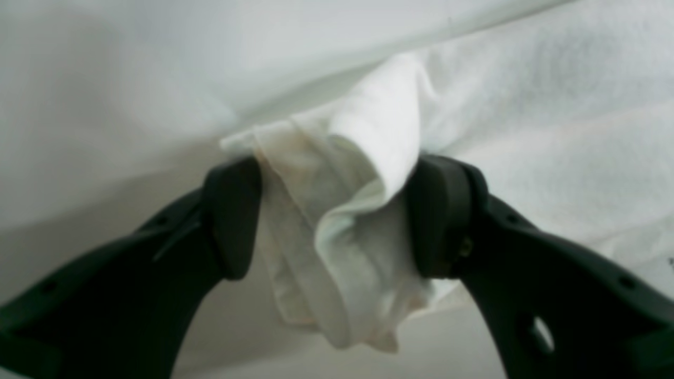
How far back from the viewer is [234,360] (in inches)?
5.59

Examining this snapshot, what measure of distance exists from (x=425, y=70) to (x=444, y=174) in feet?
0.18

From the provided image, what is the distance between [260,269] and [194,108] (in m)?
0.08

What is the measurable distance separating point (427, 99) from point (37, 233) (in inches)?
7.43

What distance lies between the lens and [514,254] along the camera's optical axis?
0.07 meters

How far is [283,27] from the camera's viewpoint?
0.379 feet

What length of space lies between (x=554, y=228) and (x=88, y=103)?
0.694 ft

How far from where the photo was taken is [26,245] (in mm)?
135

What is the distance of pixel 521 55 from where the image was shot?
113 mm

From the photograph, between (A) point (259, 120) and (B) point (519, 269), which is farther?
(A) point (259, 120)

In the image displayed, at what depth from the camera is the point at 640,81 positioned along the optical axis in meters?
0.12

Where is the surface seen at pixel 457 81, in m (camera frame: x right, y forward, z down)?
(0.047, 0.116, -0.045)

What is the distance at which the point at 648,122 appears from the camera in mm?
120

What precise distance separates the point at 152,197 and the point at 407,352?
14.1cm

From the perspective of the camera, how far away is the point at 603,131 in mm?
122

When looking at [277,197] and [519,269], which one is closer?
[519,269]

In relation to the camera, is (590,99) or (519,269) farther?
(590,99)

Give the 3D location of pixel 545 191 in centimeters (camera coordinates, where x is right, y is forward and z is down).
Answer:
(8.9, 12.5, -0.1)

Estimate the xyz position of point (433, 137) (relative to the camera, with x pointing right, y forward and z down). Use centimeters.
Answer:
(3.5, 11.1, -2.1)

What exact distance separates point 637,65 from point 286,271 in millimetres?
166

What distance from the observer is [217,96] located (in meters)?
0.12
